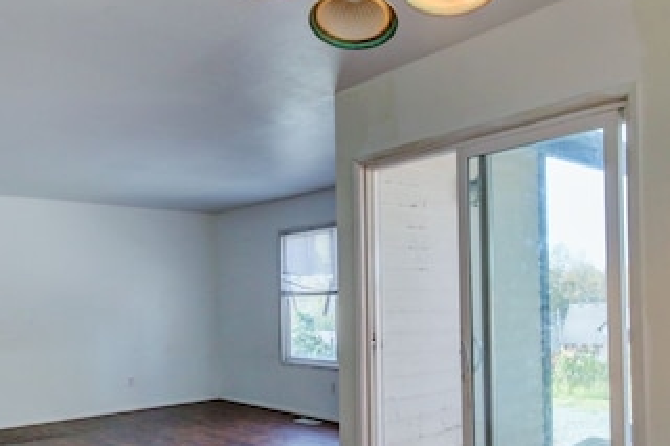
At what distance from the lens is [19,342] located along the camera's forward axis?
682cm

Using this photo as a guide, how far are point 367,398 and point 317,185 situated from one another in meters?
3.55

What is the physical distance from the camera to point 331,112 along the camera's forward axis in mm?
4097

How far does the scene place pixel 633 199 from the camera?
7.51ft

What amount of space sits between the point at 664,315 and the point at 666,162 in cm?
56

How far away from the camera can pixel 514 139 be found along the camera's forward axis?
9.10ft

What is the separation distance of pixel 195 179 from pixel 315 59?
3.19 m

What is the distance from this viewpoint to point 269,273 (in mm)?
7536

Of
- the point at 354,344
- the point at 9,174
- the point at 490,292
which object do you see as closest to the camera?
the point at 490,292

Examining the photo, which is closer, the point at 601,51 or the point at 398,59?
the point at 601,51

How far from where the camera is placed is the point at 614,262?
2.35m

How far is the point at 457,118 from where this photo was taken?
9.74ft

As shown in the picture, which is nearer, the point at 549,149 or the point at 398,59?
the point at 549,149

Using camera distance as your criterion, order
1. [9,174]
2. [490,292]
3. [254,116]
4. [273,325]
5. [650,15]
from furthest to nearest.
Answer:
[273,325] → [9,174] → [254,116] → [490,292] → [650,15]

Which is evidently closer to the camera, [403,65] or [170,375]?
[403,65]

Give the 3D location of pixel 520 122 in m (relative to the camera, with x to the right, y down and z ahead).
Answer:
(0.83, -0.44, 2.73)

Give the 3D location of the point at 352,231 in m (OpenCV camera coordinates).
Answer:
(0.11, 0.06, 3.53)

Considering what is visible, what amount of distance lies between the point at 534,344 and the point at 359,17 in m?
1.75

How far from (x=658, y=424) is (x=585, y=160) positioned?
1.09 meters

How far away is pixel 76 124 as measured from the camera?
427 centimetres

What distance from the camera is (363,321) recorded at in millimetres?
3395

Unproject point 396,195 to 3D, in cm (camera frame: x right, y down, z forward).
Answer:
(39, -16, 377)

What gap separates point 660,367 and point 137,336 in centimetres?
666
